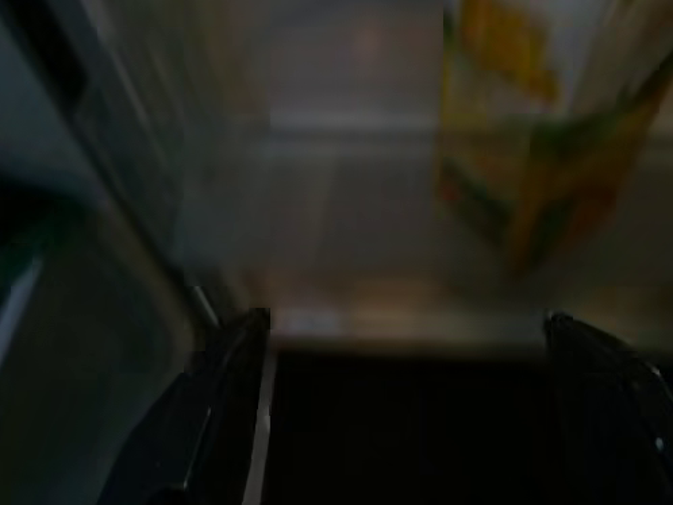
How far off is pixel column 164, row 439 from whoever took this picture, in centimetres? Approx. 7 centimeters.
Estimate the extra distance from the camera to pixel column 7, row 307 compared with pixel column 154, row 497. In centimetres, please. Approx. 28 centimeters.
Can you tell me which is farther away, pixel column 218, row 408 or pixel column 122, row 309? Pixel column 122, row 309.
Pixel column 645, row 412 is less than 10 centimeters from camera, true? Yes or no? Yes.
